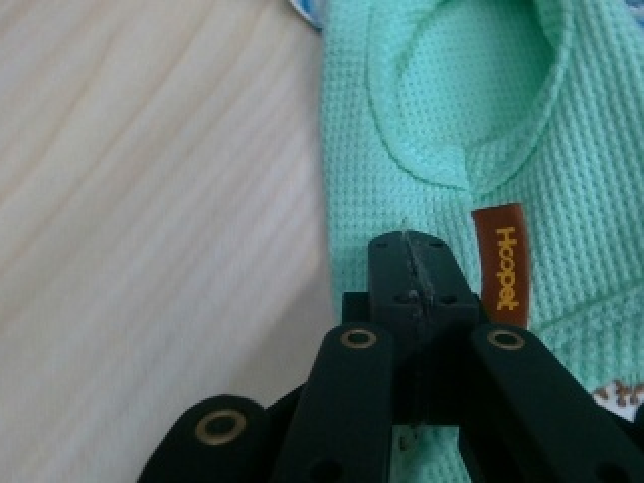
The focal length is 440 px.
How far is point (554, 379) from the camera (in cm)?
6.0
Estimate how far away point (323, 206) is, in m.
0.117
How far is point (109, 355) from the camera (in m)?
0.105
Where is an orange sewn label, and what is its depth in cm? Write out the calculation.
Position in the image: (496, 248)
Endpoints: (481, 269), (529, 264)
Size in pixels = sqrt((529 - 481)^2 + (269 - 264)^2) = 48 px
Real size ≈ 1.0 cm
Distance from the camera = focal length * real size / size in pixels = 440 * 1.0 / 48 = 9.2 cm
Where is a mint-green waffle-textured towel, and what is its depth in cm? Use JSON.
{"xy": [504, 101], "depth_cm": 11.3}
